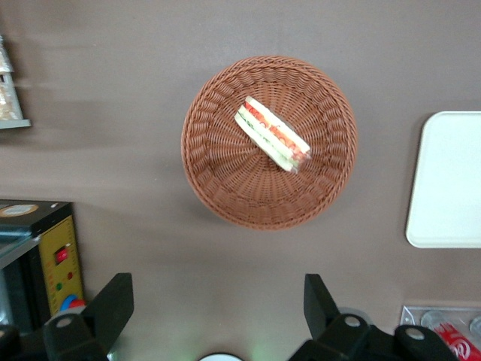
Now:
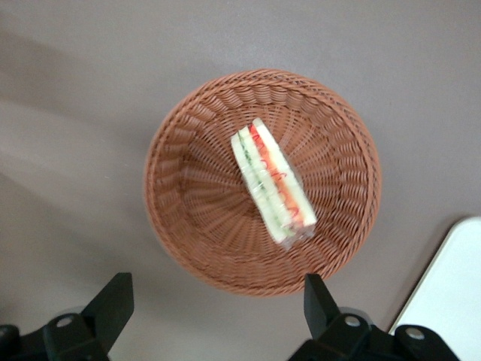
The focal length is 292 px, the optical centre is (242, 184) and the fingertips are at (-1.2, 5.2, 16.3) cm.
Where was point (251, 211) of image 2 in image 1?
[267, 166]
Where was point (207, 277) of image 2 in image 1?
[252, 224]
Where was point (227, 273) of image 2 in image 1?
[265, 217]
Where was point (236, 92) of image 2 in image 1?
[226, 83]
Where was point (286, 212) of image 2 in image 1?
[287, 149]
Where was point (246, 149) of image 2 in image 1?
[247, 120]
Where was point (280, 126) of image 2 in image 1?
[266, 96]
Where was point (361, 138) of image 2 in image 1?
[325, 83]
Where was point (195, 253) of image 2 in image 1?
[238, 210]
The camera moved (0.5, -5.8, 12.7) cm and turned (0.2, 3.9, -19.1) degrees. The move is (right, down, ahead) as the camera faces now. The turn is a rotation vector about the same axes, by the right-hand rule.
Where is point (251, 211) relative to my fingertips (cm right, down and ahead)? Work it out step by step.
Same point in image 1: (267, 166)
Lens distortion: small
With the camera's turn undone = (267, 166) rotated by (-0.2, -3.9, 19.1) degrees = (252, 173)
Parallax in y = 173 - 211 = -38 px
Pixels from centre = 173 - 184 = -11 px
Depth = (focal length * move down - pixels from centre * move ahead) / parallax = (292 * (-5.8) - (-11) * 12.7) / (-38) = (-1693.6 - (-139.7)) / (-38) = -1553.9 / (-38) = 40.9 cm
Right of the camera = (x - centre x) * depth / focal length = (251 - 242) * 40.9 / 292 = 1.3 cm
Down from the camera = (y - centre y) * depth / focal length = (211 - 184) * 40.9 / 292 = 3.8 cm
From the fingertips = (right, down, depth) - fingertips = (1.3, 3.8, 40.9) - (-1.2, 5.2, 16.3) = (2.5, -1.4, 24.6) cm
Between the fingers? no
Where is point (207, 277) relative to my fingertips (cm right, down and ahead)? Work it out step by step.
Same point in image 1: (252, 224)
Lens distortion: small
With the camera's turn undone = (252, 224) rotated by (-0.2, -3.9, 19.1) degrees = (219, 223)
Parallax in y = 223 - 277 = -54 px
Pixels from centre = 223 - 184 = 39 px
Depth = (focal length * move down - pixels from centre * move ahead) / parallax = (292 * (-5.8) - 39 * 12.7) / (-54) = (-1693.6 - 495.3) / (-54) = -2188.9 / (-54) = 40.5 cm
Right of the camera = (x - centre x) * depth / focal length = (207 - 242) * 40.5 / 292 = -4.9 cm
Down from the camera = (y - centre y) * depth / focal length = (277 - 184) * 40.5 / 292 = 12.9 cm
From the fingertips = (right, down, depth) - fingertips = (-4.9, 12.9, 40.5) - (-1.2, 5.2, 16.3) = (-3.7, 7.7, 24.2) cm
Between the fingers? no
